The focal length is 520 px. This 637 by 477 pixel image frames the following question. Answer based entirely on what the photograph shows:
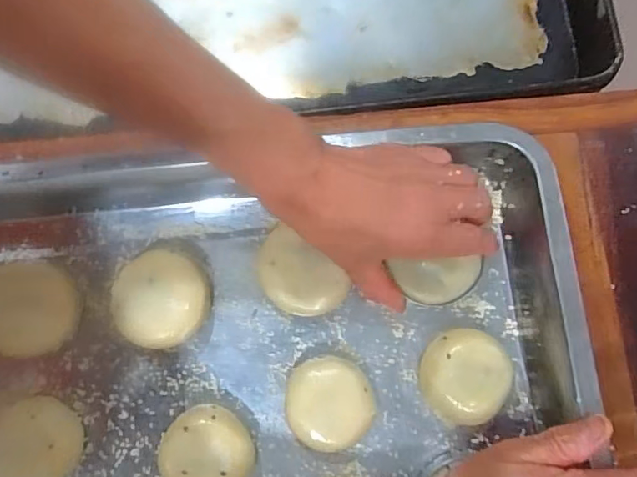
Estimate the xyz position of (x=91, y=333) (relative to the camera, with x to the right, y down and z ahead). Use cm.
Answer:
(-14.8, 6.2, 33.7)

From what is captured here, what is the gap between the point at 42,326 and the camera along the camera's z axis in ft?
1.059

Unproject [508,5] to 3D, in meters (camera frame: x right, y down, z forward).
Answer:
(0.176, -0.216, 0.479)

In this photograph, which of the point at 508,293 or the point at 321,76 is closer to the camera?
the point at 508,293

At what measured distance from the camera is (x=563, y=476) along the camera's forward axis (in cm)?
27.1

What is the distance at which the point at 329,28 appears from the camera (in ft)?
1.564

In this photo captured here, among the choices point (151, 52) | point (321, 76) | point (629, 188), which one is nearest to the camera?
point (151, 52)

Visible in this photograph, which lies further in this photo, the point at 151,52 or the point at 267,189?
the point at 267,189

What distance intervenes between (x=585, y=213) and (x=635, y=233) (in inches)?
1.54

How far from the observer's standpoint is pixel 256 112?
0.245 m

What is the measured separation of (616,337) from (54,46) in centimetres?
38.3

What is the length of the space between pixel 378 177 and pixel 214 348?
0.156 meters

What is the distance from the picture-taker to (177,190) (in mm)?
339

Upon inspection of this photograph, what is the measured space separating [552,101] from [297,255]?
234 mm

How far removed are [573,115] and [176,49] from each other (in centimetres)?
30.5

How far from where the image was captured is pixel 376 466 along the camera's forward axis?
32.2 cm

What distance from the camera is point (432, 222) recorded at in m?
0.284

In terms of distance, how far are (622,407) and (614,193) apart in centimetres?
15.3

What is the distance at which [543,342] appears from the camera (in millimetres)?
335

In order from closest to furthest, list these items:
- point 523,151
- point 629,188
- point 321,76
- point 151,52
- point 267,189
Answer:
point 151,52
point 267,189
point 523,151
point 629,188
point 321,76

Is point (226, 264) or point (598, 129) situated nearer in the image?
point (226, 264)

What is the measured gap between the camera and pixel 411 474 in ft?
1.057

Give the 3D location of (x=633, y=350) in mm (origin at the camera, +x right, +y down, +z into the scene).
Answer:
(221, 79, 362)
